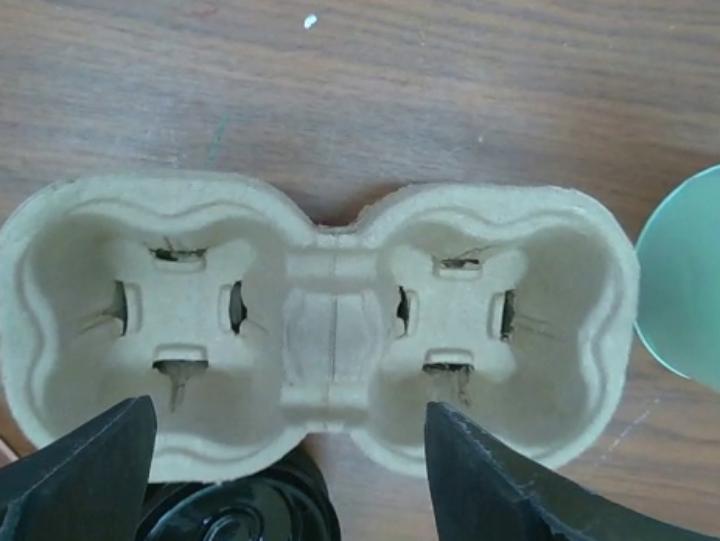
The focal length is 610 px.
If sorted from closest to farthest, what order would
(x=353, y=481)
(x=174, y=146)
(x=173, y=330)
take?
1. (x=173, y=330)
2. (x=174, y=146)
3. (x=353, y=481)

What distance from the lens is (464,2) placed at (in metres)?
0.265

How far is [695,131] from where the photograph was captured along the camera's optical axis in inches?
11.11

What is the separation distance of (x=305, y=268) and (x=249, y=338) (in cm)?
4.5

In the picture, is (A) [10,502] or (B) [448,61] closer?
(A) [10,502]

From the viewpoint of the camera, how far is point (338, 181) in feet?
0.885

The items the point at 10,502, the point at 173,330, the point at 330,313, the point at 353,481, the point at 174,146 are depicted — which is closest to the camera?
the point at 10,502

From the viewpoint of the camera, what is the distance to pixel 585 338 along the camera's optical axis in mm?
222

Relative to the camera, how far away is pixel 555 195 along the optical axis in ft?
0.678

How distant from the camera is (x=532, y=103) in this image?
27.3 cm

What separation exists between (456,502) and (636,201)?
0.214m

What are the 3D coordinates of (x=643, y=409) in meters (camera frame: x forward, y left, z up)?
(0.300, -0.138, -0.068)

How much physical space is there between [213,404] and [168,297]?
0.047m

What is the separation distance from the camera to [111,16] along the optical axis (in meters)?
0.251

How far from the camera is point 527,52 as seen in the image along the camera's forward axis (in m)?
0.270

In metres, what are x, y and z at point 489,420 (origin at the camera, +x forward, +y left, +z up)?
(0.229, -0.048, -0.057)

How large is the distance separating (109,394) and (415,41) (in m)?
0.190

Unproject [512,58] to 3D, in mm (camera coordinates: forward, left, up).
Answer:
(270, -65, 90)

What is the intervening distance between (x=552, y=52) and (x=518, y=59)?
0.59 inches

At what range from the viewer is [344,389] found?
217 mm

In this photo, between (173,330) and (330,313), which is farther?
(173,330)

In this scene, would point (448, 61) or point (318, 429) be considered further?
point (448, 61)

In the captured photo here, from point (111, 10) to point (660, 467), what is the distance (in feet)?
1.088
